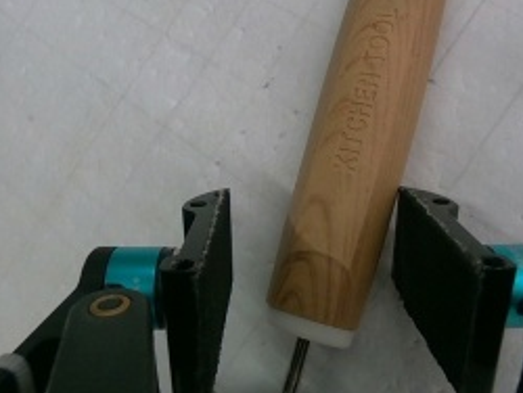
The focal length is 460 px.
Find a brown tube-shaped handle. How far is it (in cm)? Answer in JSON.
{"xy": [383, 55], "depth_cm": 10.0}
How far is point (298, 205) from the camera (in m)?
0.10
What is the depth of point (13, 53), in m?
0.17
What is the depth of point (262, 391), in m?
0.11
